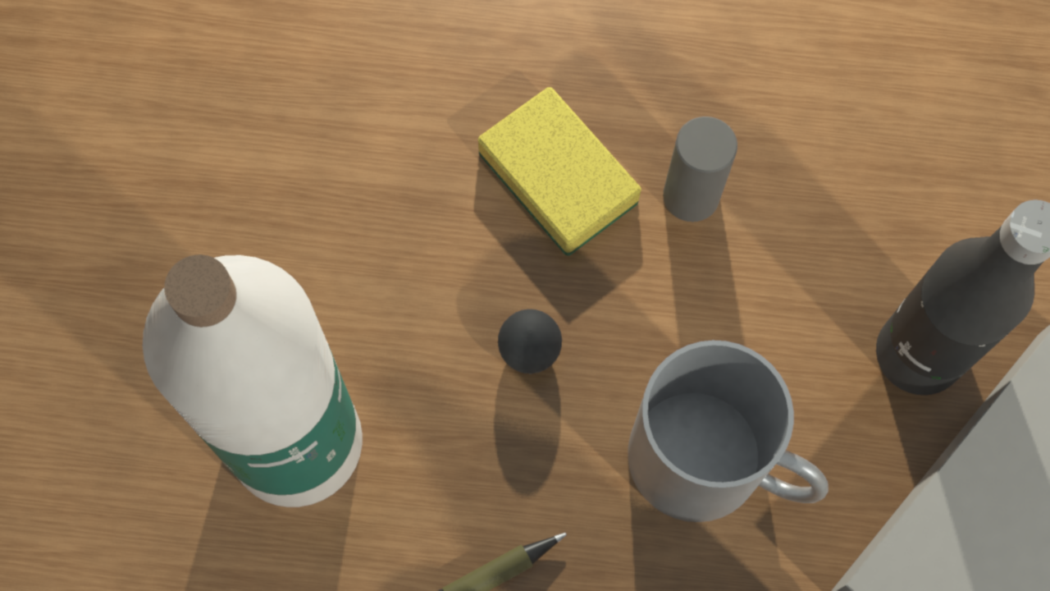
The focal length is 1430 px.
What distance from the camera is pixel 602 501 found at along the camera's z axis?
3.061 ft

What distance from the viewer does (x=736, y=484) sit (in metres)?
0.822

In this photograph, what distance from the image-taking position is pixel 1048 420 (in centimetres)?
89.7

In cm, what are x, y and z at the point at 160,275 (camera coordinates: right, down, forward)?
(-25.0, -1.4, 98.1)

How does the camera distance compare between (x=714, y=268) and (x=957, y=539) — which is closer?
(x=957, y=539)

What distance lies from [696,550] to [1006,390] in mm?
221

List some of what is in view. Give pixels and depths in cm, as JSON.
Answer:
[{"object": "cylinder", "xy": [699, 168], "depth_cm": 91.6}, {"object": "ball", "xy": [530, 341], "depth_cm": 92.4}]

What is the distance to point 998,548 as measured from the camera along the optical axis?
34.29 inches

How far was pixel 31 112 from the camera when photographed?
102.0 centimetres

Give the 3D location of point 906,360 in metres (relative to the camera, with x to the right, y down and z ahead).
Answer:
(0.245, 0.042, 0.917)

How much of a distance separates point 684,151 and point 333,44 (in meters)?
0.285

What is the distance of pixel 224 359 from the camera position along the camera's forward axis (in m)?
0.681

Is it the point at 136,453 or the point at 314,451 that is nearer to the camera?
the point at 314,451

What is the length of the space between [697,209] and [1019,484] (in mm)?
273

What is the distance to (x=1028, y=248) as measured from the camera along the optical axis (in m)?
0.745

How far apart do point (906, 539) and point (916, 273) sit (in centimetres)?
20.3

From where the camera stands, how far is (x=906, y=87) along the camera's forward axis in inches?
40.65

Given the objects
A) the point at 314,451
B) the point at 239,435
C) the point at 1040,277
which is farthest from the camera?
the point at 1040,277
